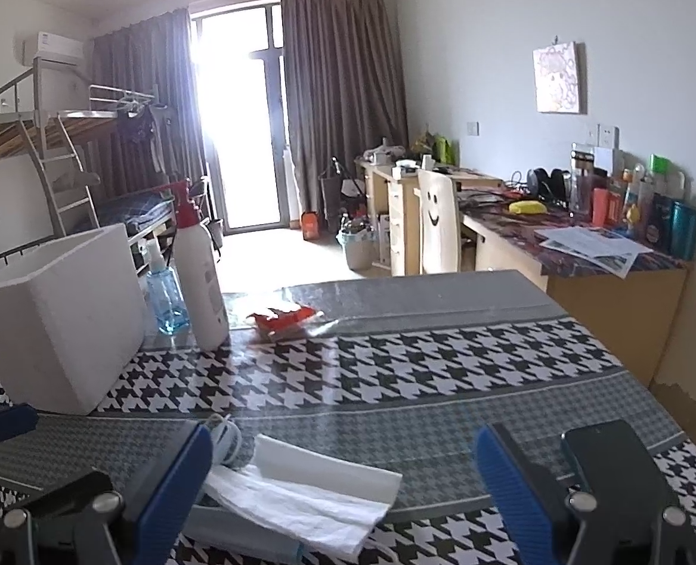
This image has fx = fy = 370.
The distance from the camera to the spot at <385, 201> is 102 in.
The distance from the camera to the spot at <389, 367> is 14 in.
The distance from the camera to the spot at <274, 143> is 143 in.
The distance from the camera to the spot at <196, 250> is 15 in.
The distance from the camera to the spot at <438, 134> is 104 in.
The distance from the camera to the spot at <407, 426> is 11 in.
